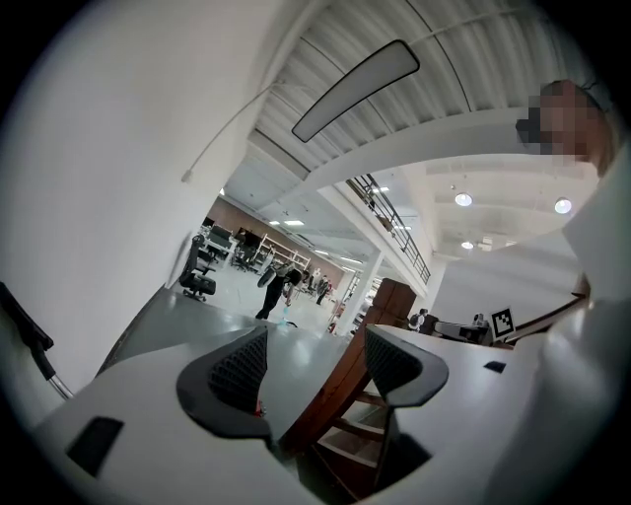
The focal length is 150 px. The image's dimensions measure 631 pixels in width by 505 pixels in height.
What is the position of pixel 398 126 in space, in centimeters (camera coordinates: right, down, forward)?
(74.5, -113.6, 97.9)

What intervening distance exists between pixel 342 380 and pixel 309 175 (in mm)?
2637

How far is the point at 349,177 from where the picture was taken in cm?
164.3

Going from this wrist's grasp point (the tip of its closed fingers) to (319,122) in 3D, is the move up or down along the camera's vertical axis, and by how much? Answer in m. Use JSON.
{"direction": "up", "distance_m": 1.127}

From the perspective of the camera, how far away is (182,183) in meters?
0.861

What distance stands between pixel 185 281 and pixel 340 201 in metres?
2.872

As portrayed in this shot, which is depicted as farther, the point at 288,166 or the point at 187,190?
the point at 288,166

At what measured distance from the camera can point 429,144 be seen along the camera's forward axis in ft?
2.699

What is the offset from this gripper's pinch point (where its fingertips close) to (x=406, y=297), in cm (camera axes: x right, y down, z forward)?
(41.4, 14.7, 50.0)

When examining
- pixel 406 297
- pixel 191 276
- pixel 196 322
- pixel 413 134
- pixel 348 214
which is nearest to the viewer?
pixel 406 297

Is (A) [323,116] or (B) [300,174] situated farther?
(B) [300,174]

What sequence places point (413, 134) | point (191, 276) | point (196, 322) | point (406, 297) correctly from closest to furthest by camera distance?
point (406, 297) → point (413, 134) → point (196, 322) → point (191, 276)

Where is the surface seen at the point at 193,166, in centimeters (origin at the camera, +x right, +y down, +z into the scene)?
(-92.7, -67.3, 85.1)

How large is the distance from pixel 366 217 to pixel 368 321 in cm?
267.3

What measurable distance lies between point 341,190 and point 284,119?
58.27 inches

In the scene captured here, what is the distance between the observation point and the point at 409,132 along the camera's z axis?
3.047ft

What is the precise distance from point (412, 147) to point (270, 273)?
8.716 feet

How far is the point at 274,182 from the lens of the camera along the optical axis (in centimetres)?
326.7

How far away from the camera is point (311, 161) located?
205.7cm

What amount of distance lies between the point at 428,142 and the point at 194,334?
2.716 m

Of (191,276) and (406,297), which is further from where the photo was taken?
(191,276)

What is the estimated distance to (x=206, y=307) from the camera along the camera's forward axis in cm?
174.9

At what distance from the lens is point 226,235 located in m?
4.215

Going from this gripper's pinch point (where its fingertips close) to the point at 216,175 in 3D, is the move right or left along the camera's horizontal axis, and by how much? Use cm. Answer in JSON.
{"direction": "left", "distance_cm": 129.9}

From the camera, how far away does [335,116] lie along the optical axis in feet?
2.872

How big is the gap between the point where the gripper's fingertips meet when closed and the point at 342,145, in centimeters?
196.5

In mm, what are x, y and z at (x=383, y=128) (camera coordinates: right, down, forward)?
(637, -1178, 1079)
